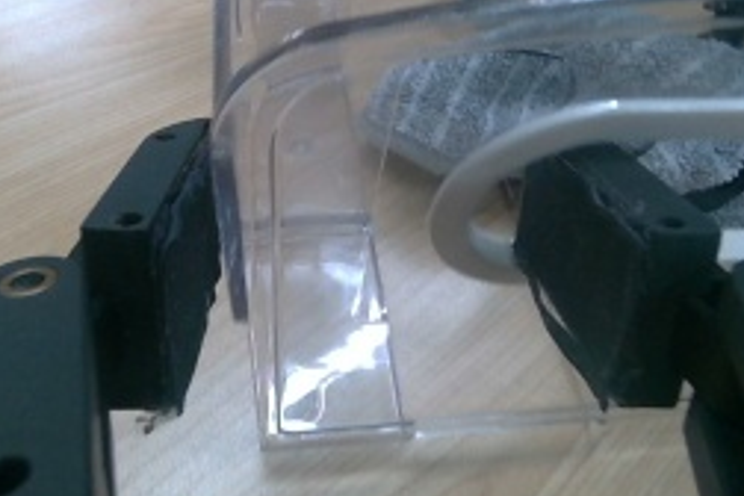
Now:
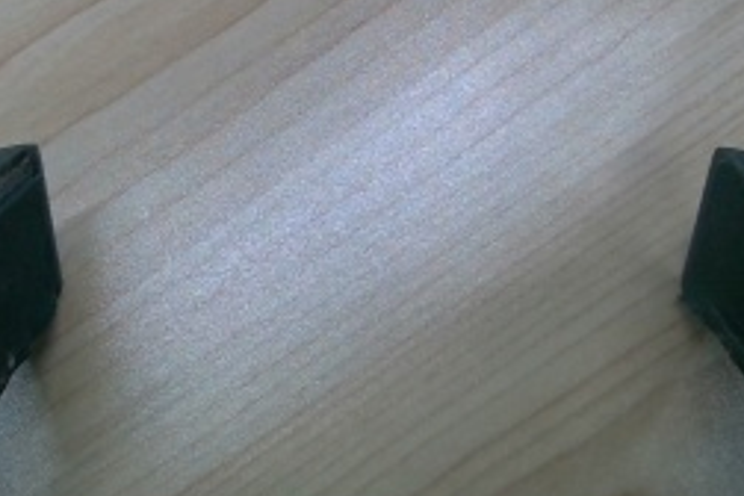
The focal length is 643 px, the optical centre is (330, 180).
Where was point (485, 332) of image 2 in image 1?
out of view
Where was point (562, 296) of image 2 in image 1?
out of view
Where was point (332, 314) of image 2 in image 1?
out of view
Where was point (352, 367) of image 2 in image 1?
out of view
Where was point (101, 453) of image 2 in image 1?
out of view
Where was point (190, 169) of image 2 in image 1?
out of view
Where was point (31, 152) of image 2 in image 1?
on the gripper
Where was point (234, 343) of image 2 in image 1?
out of view
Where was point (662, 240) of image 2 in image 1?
out of view
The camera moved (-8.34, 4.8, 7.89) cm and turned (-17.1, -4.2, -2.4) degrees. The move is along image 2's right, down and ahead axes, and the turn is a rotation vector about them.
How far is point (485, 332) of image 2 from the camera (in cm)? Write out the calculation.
Match in image 1: out of view, so can't triangulate
Depth ≈ 9.4 cm
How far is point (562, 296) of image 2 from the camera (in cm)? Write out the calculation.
Match in image 1: out of view, so can't triangulate
Depth ≈ 9.7 cm
